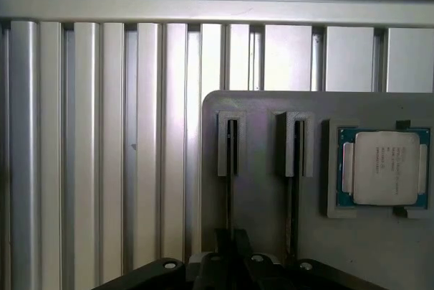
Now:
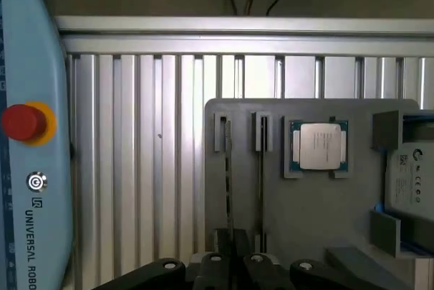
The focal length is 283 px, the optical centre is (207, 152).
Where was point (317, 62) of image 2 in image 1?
[376, 37]
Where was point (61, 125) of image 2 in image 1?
out of view
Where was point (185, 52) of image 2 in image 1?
[173, 20]
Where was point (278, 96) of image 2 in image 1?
[316, 87]
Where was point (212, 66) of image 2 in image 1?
[215, 40]
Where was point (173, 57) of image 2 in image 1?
[155, 26]
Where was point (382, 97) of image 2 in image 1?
out of view
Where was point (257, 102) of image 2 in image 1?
[286, 97]
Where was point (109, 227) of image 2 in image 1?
[56, 285]
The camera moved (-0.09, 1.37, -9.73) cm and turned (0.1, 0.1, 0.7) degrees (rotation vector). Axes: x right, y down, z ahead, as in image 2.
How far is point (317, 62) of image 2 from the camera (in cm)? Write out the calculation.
Match in image 1: (376, 37)
Lens distortion: small
With the camera's turn undone = (376, 37) rotated by (-0.1, -0.1, -0.7) degrees = (374, 36)
Shift in x = 374 - 317 = 57 px
Pixels from centre = 374 - 207 = 167 px
Depth = (focal length * move right - pixels from centre * move ahead) / shift = (283 * (-0.09) - 167 * (-9.73)) / 57 = (-25.47 - (-1624.91)) / 57 = 1599.44 / 57 = 28.1 cm
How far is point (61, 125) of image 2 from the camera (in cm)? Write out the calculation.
Match in image 1: out of view, so can't triangulate
Depth: about 23.7 cm
